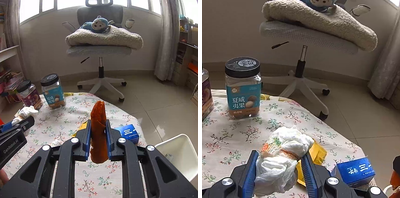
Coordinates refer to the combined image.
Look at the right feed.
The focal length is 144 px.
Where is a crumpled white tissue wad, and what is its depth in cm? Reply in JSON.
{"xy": [283, 162], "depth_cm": 9.6}
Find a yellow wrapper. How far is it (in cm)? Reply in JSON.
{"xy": [317, 154], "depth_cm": 34.5}
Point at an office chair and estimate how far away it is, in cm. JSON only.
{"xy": [306, 34], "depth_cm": 51.7}
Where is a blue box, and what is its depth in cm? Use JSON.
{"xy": [356, 171], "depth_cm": 29.1}
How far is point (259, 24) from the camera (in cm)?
97.9
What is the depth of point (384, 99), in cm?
133.4
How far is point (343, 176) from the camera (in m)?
0.278
